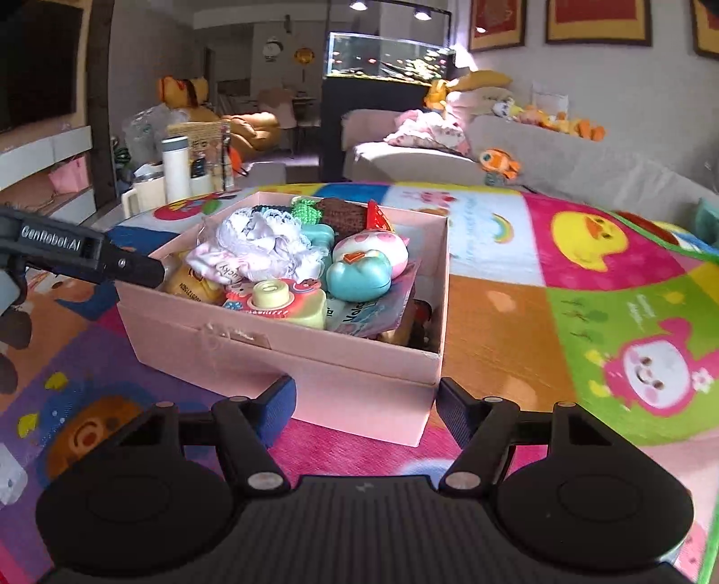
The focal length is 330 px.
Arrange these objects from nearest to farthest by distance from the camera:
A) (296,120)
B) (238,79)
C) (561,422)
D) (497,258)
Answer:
(561,422) → (497,258) → (296,120) → (238,79)

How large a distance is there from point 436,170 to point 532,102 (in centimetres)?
82.5

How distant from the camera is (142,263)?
6.52 inches

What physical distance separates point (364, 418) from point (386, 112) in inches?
87.88

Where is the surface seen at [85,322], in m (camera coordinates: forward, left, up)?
(0.225, 0.252, -0.017)

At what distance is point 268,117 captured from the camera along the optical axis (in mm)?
2264

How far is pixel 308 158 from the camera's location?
336.1cm

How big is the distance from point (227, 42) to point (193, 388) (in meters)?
5.979

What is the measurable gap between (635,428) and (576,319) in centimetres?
12.9

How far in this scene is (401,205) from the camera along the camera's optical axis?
42.2 centimetres

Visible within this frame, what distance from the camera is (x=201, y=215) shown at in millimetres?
422

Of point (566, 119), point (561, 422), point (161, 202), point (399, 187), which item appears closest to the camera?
point (561, 422)

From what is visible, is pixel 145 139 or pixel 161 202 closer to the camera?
pixel 161 202

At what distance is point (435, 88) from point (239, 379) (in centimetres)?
242.5

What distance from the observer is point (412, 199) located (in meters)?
0.433

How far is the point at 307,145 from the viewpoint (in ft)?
11.934

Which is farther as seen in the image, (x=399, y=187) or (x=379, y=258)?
(x=399, y=187)

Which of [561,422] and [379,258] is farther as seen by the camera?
[379,258]

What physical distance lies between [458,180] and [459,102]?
3.084 ft

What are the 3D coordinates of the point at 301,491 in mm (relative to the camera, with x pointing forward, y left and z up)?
(54, 12, -35)

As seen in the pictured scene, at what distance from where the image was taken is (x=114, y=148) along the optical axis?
224.4cm

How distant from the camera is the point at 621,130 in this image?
0.899 metres

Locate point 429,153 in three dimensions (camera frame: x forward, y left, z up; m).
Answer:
(1.471, -0.314, 0.718)
